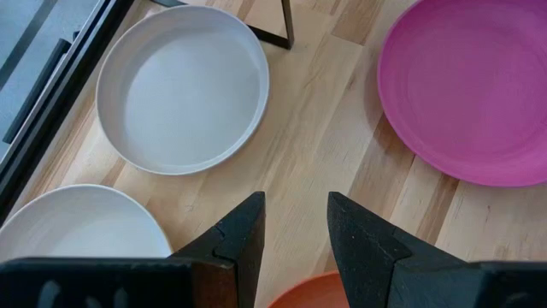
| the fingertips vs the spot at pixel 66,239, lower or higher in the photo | higher |
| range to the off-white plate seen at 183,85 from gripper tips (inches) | 10 |
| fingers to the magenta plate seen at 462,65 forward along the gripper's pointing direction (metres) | 0.19 |
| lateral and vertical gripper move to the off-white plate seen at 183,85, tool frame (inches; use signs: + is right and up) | [-4, 1] |
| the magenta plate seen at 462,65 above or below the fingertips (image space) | above |
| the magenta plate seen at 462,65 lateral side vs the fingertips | right |
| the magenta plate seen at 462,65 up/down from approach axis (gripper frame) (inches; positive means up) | 2 |
